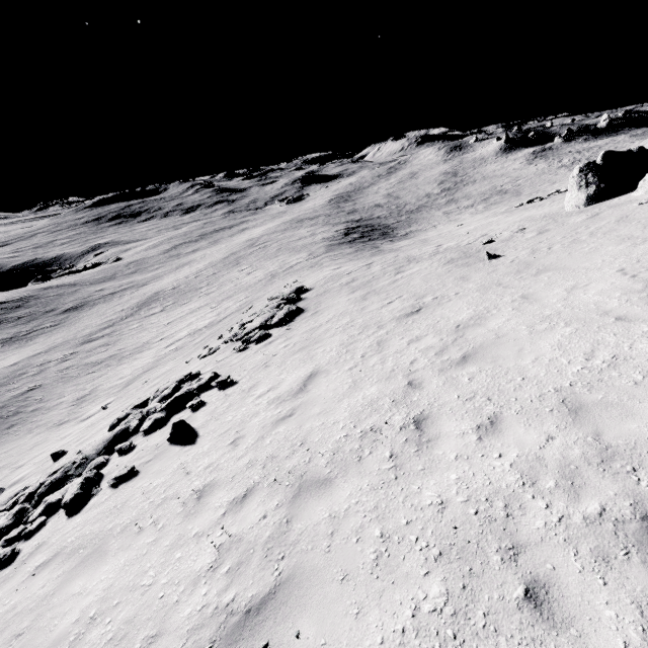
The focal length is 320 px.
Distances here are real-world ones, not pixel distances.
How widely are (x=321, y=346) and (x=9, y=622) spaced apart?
28.1 feet

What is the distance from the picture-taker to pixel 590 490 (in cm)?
353

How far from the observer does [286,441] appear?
6555 mm

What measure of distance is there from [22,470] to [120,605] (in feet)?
51.4

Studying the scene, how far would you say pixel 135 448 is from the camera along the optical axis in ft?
31.9

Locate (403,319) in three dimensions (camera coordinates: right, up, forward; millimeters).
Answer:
(2645, 152, 10781)

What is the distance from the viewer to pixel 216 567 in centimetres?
441

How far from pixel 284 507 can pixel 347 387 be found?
3277 mm

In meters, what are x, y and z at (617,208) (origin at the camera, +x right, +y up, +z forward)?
(13.39, 5.30, 14.80)

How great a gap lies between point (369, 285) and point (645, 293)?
37.7 feet

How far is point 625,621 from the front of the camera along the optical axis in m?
2.52

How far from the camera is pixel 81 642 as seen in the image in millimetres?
4203

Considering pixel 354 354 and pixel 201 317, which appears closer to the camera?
pixel 354 354

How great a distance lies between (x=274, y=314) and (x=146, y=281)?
48.5m

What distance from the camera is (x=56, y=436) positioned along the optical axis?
17.6 m

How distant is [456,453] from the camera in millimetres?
4660

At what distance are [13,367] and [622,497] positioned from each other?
4104cm

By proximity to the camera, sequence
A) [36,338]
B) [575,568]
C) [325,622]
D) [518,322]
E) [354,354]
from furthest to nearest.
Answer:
[36,338]
[354,354]
[518,322]
[325,622]
[575,568]

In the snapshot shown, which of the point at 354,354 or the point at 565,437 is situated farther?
the point at 354,354

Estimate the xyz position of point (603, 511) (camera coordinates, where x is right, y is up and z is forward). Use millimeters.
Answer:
(2840, -1905, 3287)

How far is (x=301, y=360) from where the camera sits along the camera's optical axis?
34.6ft

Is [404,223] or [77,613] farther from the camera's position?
[404,223]

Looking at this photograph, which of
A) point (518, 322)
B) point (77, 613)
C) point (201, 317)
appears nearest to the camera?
point (77, 613)
